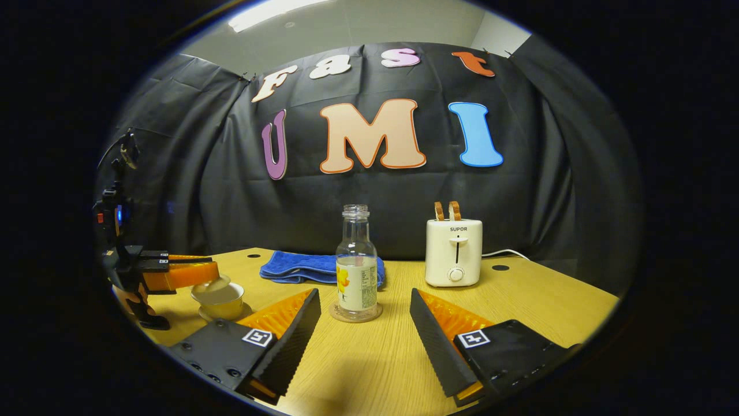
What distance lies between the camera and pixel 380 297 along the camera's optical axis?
0.33 metres

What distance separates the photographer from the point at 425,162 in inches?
21.66

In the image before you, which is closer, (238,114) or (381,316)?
(381,316)

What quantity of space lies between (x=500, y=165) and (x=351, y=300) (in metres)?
0.61

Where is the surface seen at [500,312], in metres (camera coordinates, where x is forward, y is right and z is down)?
(0.200, 0.210, 0.180)

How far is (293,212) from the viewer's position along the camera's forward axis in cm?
68.9

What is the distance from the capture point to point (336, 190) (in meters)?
0.63

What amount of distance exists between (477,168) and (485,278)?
0.38 metres

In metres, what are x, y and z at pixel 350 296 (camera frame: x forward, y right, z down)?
(0.235, -0.027, 0.131)

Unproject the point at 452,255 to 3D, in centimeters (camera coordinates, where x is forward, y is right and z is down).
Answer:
(33.4, 16.5, 9.4)

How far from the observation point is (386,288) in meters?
0.38

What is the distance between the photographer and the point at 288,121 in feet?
2.25

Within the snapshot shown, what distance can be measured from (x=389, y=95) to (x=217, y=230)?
43.80 inches

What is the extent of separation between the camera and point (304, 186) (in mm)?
668

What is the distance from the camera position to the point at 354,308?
23.6 centimetres

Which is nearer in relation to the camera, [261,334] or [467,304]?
[261,334]

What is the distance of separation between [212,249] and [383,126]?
1.07m

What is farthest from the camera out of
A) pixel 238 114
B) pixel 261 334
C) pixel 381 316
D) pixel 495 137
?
pixel 238 114

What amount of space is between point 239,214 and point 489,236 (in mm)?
1080

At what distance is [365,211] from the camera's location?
0.26 m

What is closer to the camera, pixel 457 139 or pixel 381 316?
pixel 381 316

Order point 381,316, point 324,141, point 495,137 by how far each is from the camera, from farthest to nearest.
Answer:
1. point 324,141
2. point 495,137
3. point 381,316

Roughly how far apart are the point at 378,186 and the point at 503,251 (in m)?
0.50
